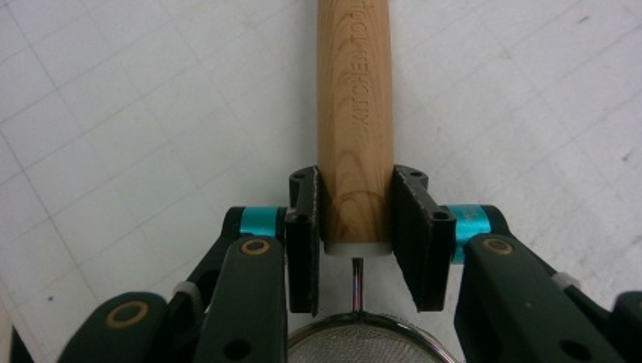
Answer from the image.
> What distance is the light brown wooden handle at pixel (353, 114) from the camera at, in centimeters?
9.3 cm
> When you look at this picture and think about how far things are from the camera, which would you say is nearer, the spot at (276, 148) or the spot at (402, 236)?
the spot at (402, 236)
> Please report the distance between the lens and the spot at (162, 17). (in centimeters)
12.9 cm
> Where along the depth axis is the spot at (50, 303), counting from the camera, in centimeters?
11.8 cm
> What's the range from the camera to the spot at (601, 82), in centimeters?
12.3 cm
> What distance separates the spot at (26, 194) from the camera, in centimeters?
12.2 cm
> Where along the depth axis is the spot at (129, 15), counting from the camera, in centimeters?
12.9 cm
